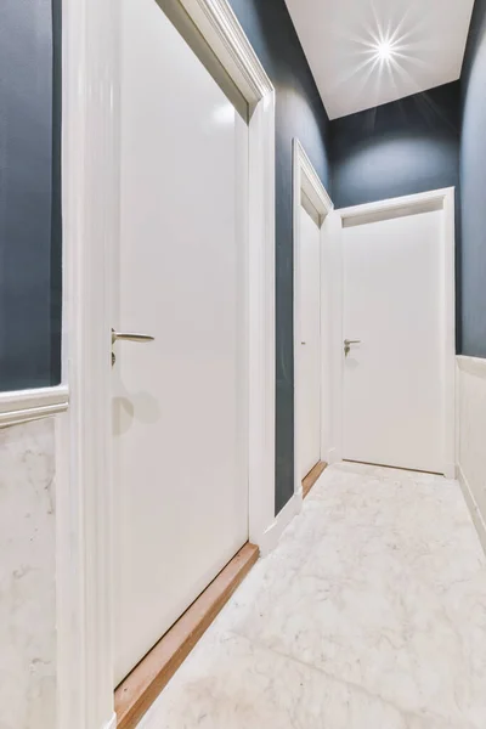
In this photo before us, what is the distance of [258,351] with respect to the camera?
1439mm

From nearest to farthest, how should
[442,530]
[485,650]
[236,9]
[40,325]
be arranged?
1. [40,325]
2. [485,650]
3. [236,9]
4. [442,530]

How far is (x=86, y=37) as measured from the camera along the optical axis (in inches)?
25.2

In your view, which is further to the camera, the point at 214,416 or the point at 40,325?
the point at 214,416

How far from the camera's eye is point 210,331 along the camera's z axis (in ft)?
3.96

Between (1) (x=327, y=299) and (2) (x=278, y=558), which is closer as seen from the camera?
(2) (x=278, y=558)

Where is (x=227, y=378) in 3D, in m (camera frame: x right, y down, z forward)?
(-0.06, 0.05, 1.31)

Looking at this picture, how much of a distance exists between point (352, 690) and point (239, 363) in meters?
1.03

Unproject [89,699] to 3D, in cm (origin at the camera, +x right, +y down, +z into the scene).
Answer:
(-30, 66, 67)

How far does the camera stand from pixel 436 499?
2006 millimetres

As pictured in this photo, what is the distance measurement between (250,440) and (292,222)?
1.13 metres

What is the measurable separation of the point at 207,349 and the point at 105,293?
20.4 inches

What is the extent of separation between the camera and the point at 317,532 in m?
1.66

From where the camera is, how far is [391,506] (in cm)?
194

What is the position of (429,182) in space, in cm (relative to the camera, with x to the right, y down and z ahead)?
(130, -127, 238)

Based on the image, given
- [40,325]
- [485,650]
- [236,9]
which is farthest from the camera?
[236,9]

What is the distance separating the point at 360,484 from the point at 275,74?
2.32 metres

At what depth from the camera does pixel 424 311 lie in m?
2.43

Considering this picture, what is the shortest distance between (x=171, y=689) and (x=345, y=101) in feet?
10.7

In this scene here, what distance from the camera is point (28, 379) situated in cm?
58

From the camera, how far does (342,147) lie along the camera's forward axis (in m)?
2.64

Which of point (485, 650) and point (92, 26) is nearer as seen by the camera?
point (92, 26)

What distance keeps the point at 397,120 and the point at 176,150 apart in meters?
2.24
